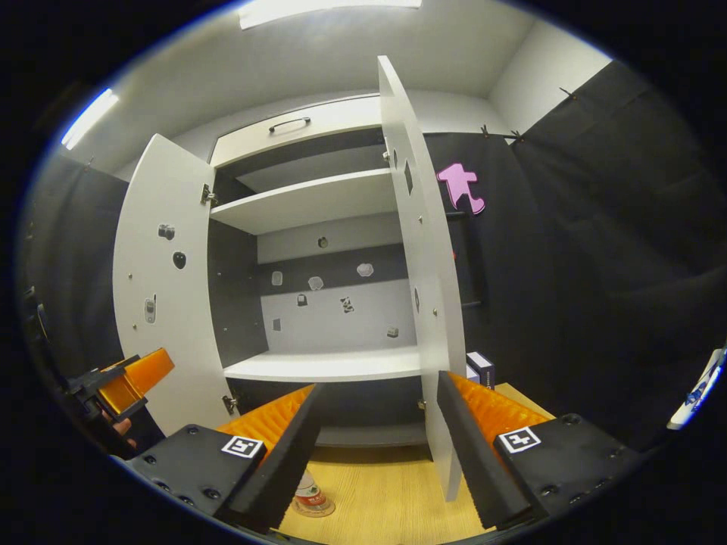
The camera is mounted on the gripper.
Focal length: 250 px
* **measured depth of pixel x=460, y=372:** 0.182 meters
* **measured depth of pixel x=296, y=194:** 0.486 meters
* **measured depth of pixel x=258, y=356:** 0.664 meters
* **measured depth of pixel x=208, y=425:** 0.354 meters
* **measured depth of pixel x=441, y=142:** 0.930 meters
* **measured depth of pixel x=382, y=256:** 0.719 meters
